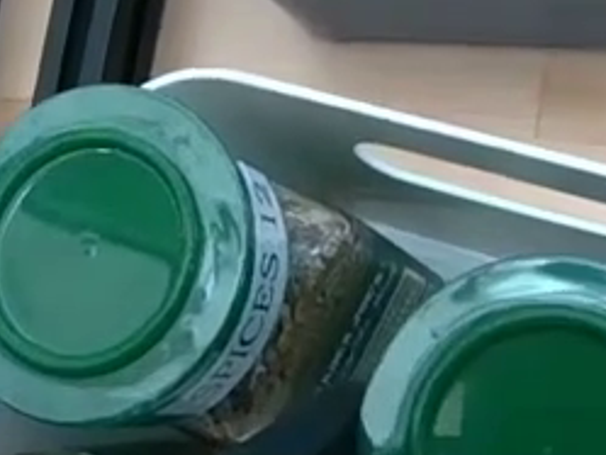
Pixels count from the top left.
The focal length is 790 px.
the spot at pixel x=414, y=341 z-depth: 0.087 m
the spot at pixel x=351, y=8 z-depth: 0.200 m
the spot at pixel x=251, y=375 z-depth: 0.115 m
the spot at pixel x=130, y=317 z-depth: 0.103 m
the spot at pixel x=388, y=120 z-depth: 0.128 m
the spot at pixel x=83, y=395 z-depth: 0.104 m
